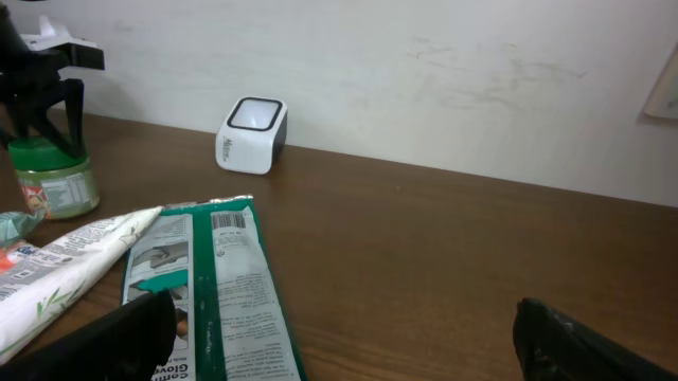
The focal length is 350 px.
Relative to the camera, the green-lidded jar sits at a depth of 374 millimetres.
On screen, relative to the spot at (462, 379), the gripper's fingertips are higher.
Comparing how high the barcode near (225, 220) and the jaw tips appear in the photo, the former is higher.
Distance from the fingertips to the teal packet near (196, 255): 286 millimetres.
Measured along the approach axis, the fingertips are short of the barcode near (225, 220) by 275 millimetres.
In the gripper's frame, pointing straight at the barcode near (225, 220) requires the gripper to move down.
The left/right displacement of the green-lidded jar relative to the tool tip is 307 millimetres to the left.
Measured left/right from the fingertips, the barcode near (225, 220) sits 131 millimetres to the left.
